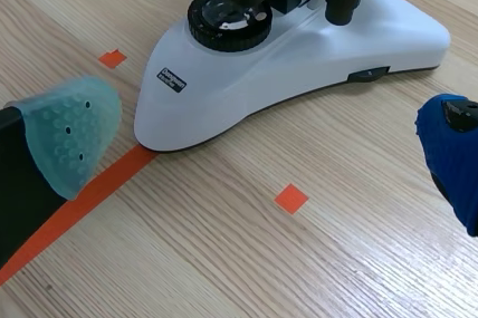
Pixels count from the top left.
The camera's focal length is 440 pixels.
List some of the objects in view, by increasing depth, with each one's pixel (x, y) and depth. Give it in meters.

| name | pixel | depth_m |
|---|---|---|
| orange tape square | [292, 199] | 0.338 |
| orange tape strip | [112, 59] | 0.404 |

